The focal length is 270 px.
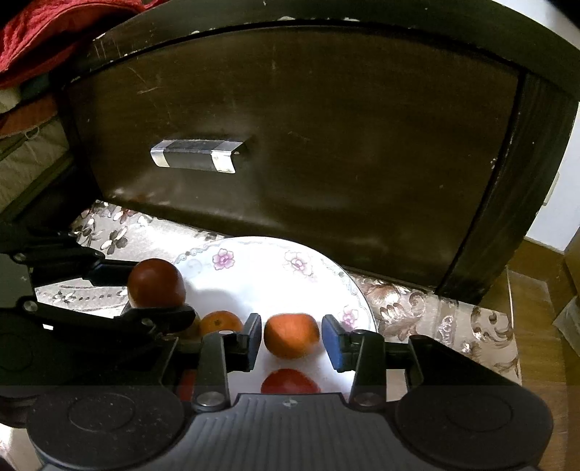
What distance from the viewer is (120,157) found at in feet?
0.82

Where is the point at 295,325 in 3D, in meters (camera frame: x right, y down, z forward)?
(0.002, 0.035, 0.132)

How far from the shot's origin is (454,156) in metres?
0.14

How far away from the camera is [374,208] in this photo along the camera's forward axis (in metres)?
0.19

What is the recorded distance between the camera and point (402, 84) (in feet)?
0.39

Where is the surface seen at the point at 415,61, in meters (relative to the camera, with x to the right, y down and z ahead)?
(0.067, -0.105, 0.106)

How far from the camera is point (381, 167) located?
162 millimetres

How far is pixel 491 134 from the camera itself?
0.372ft

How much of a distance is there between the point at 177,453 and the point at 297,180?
18.5 centimetres

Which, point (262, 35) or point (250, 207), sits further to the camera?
point (250, 207)

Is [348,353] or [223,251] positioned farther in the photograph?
[223,251]

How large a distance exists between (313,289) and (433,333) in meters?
0.10

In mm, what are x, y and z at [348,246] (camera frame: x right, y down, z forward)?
(47, -8, 220)

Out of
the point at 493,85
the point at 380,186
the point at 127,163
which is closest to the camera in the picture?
the point at 493,85

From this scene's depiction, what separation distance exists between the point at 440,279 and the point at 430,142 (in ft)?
0.40

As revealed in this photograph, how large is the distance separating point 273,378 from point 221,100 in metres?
0.19

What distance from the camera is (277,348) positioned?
0.428ft

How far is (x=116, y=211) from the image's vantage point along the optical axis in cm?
29.7

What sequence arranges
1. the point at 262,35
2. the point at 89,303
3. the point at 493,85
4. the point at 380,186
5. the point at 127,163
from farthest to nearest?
1. the point at 127,163
2. the point at 89,303
3. the point at 380,186
4. the point at 262,35
5. the point at 493,85

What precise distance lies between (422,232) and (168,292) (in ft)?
0.59

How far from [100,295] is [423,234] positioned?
11.64 inches

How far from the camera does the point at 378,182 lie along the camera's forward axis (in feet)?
0.56

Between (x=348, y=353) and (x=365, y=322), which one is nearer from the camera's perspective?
(x=348, y=353)
